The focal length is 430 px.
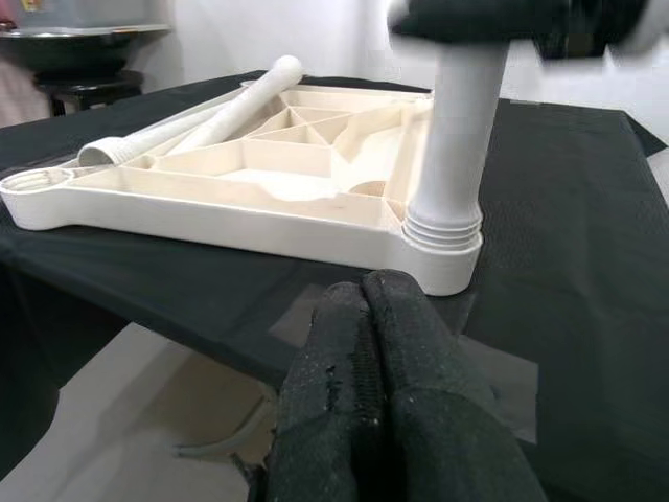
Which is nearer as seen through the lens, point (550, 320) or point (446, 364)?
point (446, 364)

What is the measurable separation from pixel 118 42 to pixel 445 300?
3.126 feet

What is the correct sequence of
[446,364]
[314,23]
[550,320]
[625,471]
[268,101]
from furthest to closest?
[314,23] → [268,101] → [550,320] → [625,471] → [446,364]

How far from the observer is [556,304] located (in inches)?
9.79

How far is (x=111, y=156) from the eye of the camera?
33.4cm

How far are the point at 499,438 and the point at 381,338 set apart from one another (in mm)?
23

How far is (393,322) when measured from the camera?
0.237 ft

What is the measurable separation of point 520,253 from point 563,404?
0.434 feet

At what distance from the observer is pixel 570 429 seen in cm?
17.9

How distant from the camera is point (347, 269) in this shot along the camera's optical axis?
282 millimetres

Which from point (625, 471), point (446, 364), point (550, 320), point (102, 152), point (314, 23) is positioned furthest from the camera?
point (314, 23)

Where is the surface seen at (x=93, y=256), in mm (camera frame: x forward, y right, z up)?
(291, -168, -4)

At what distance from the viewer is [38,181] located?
32.2 cm

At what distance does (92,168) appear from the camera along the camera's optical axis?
32.6cm

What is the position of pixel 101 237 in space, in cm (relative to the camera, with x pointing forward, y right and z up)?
(31.1, -17.4, 0.9)

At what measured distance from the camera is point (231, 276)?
276mm

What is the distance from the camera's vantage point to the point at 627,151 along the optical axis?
0.53 meters

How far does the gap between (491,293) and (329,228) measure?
0.11m

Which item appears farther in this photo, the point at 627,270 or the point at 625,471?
the point at 627,270

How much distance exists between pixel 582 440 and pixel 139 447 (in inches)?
34.87

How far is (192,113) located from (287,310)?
281 mm

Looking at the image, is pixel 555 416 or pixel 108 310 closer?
pixel 555 416

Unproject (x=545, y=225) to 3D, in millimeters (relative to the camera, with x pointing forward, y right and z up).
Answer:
(340, 170, 20)
